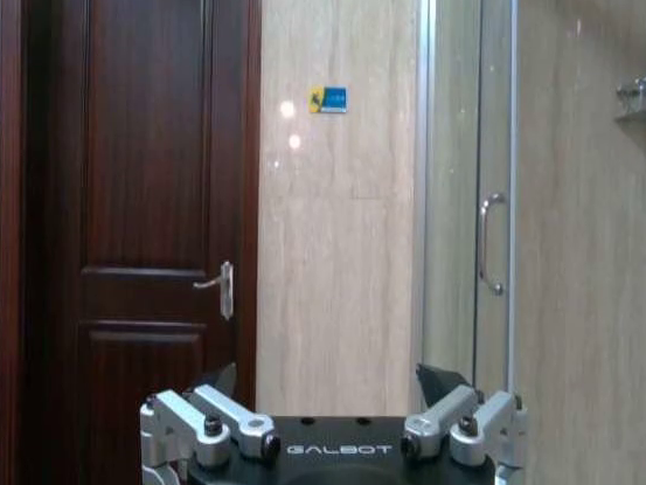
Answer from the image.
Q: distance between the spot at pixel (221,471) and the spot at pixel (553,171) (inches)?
About 59.1 inches.
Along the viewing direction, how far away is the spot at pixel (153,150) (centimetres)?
About 133.6 centimetres.
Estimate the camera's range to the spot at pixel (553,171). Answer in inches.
About 53.0 inches.
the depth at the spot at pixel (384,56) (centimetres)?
About 130.7 centimetres.
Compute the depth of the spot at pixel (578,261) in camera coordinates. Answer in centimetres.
About 134.3 centimetres.
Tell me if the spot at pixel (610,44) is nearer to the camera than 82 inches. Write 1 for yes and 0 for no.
1
